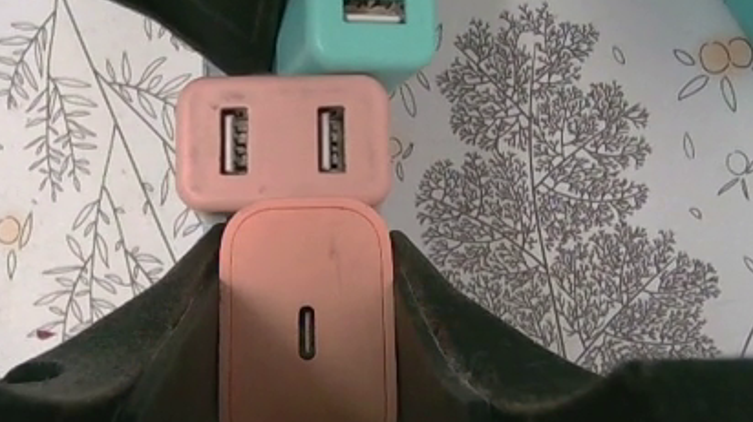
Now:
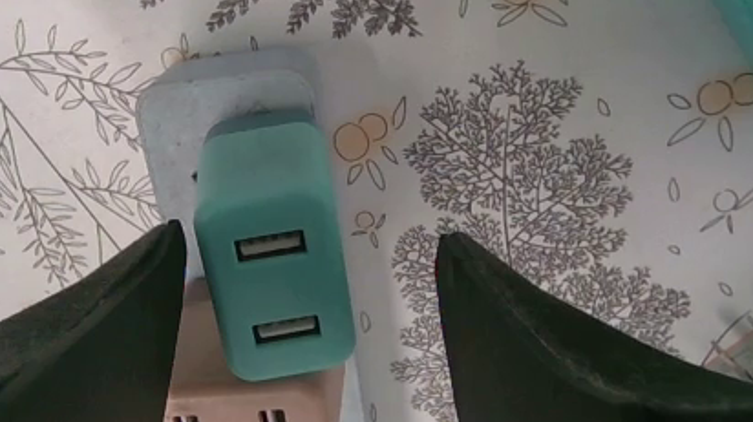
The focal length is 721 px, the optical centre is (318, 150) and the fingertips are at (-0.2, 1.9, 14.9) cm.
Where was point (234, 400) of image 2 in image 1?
[290, 90]
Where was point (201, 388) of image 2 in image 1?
[255, 74]
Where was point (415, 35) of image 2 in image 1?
out of view
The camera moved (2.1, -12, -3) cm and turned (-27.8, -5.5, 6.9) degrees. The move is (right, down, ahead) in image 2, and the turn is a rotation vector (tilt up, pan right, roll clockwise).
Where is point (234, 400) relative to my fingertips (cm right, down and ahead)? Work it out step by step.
Match in image 1: (290, 90)
Lens distortion: small
Corrected for the turn = (290, 90) rotated by (27.8, 5.5, -6.9) degrees = (329, -309)
Parallax in y = -309 − 400 = -709 px
Pixels from centre = -309 − 150 = -459 px
Depth = (focal length × move down − pixels from centre × move ahead) ÷ parallax = (721 × (-12) − (-459) × (-3)) ÷ (-709) = (-8652 − 1377) ÷ (-709) = -10029 ÷ (-709) = 14.1 cm
Right of the camera = (x − centre x) × depth ÷ focal length = (234 − 318) × 14.1 ÷ 721 = -1.6 cm
Down from the camera = (y − centre y) × depth ÷ focal length = (400 − 150) × 14.1 ÷ 721 = 4.9 cm
From the fingertips = (right, down, depth) − fingertips = (-1.6, 4.9, 14.1) − (-0.2, 1.9, 14.9) = (-1.4, 3.0, -0.8) cm
Is that point where the fingertips would close? maybe
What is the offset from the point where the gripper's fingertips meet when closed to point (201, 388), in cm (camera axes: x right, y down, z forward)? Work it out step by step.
Match in image 1: (255, 74)
Lens distortion: small
Corrected for the turn = (255, 74) rotated by (27.8, 5.5, -6.9) degrees = (286, -325)
Parallax in y = -325 − 388 = -713 px
Pixels from centre = -325 − 150 = -475 px
Depth = (focal length × move down − pixels from centre × move ahead) ÷ parallax = (721 × (-12) − (-475) × (-3)) ÷ (-713) = (-8652 − 1425) ÷ (-713) = -10077 ÷ (-713) = 14.1 cm
Right of the camera = (x − centre x) × depth ÷ focal length = (201 − 318) × 14.1 ÷ 721 = -2.3 cm
Down from the camera = (y − centre y) × depth ÷ focal length = (388 − 150) × 14.1 ÷ 721 = 4.7 cm
From the fingertips = (right, down, depth) − fingertips = (-2.3, 4.7, 14.1) − (-0.2, 1.9, 14.9) = (-2.1, 2.8, -0.8) cm
Is that point where the fingertips would close? maybe
